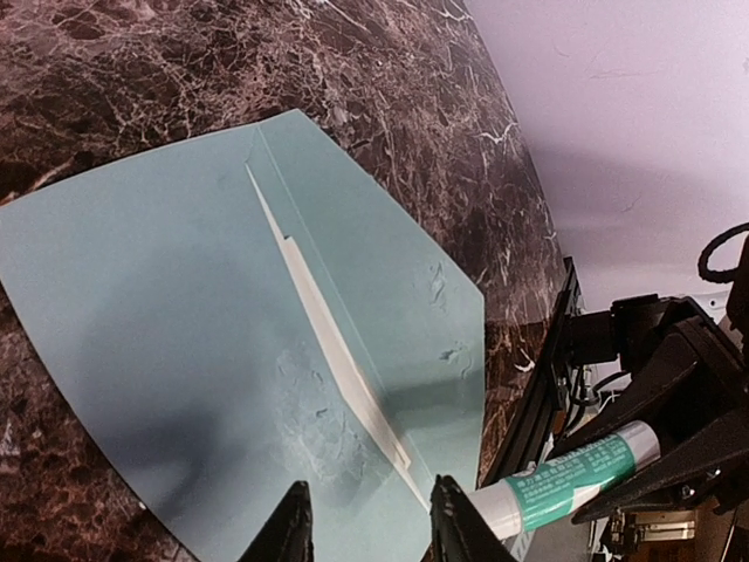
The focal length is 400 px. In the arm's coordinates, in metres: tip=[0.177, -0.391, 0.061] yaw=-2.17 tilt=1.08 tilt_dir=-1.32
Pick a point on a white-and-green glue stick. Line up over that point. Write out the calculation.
White-and-green glue stick: at (529, 500)
Going straight down, the gripper lands at: (263, 473)
Error right in the picture ≈ 0.056 m
Error up in the picture ≈ -0.014 m
Picture right, in the arm's axes = (cos(yaw), sin(yaw)) = (cos(-2.17), sin(-2.17)) = (-0.564, -0.826)
Picture up, in the arm's axes = (-sin(yaw), cos(yaw)) = (0.826, -0.564)
Move = error right * picture right + error up * picture up = 0.056 * (-0.564, -0.826) + (-0.014) * (0.826, -0.564) = (-0.043, -0.038) m
New position = tip + move = (0.177, -0.391) + (-0.043, -0.038) = (0.134, -0.429) m
Length of the move = sqrt((-0.043)^2 + (-0.038)^2) = 0.057 m
Already lined up (within 0.02 m)? 0.057 >= 0.02, so no
